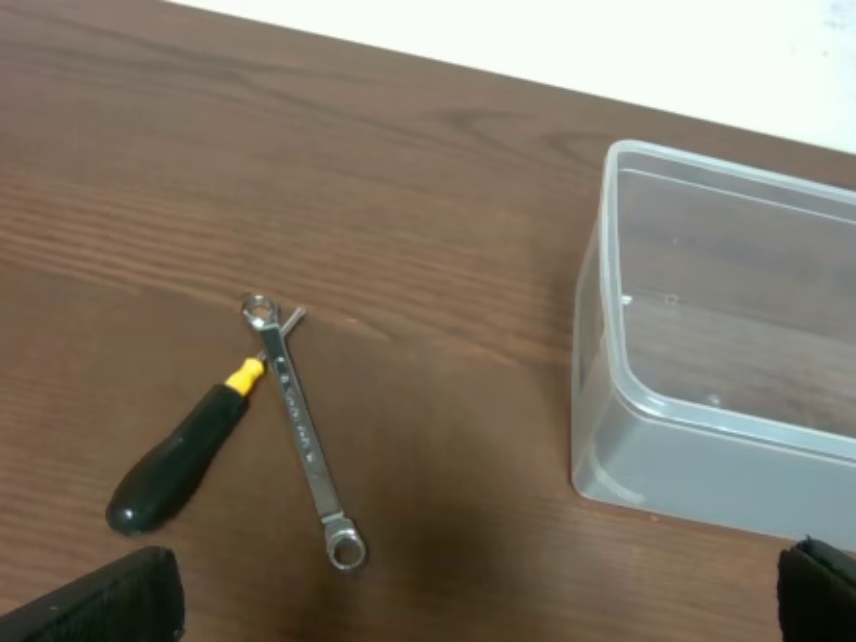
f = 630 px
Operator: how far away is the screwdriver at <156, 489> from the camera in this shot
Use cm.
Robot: 26.4 cm
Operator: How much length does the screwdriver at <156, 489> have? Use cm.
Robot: 8.7 cm
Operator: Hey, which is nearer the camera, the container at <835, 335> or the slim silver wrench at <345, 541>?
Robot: The slim silver wrench
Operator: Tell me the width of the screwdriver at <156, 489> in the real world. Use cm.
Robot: 2.3 cm
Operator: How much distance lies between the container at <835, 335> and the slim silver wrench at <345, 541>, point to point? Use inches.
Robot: 13.5 in
